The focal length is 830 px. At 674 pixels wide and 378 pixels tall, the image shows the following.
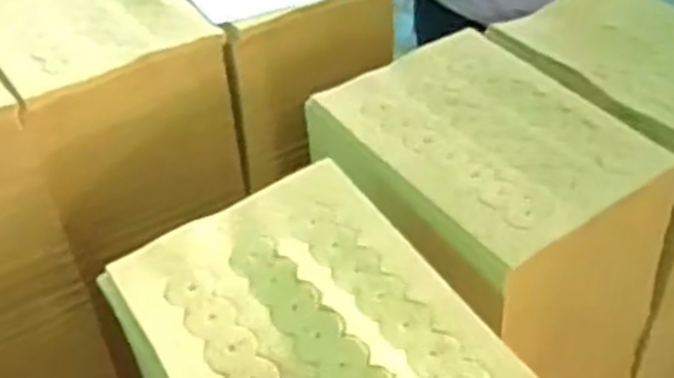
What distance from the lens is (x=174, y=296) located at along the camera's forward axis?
1.162ft

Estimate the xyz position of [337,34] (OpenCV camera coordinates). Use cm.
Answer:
(0.1, -9.4, 52.9)

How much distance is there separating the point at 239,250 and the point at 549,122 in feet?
0.577

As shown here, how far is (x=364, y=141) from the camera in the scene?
16.72 inches

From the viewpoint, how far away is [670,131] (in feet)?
1.409

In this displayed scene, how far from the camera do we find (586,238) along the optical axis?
1.258 feet

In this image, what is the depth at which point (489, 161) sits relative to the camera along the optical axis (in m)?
0.410

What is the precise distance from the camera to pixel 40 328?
48.8 cm

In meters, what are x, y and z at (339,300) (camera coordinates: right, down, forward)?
(0.001, 0.046, 0.341)

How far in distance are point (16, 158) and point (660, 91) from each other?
0.347m

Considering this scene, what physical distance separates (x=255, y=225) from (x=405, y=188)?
7.8 cm

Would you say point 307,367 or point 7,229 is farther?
point 7,229

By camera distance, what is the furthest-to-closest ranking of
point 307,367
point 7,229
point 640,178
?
point 7,229 → point 640,178 → point 307,367

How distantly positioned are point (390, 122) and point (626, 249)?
0.137m

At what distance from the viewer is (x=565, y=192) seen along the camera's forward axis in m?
0.389

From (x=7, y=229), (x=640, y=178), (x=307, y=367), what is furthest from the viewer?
(x=7, y=229)

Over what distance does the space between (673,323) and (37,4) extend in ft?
1.410

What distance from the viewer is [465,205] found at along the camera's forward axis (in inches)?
15.13

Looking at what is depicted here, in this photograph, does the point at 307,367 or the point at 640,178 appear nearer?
the point at 307,367

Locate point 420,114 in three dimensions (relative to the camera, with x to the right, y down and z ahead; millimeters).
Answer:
(44, -39, 444)

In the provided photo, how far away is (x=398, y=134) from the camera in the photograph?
43.1cm

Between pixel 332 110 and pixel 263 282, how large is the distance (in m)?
0.123
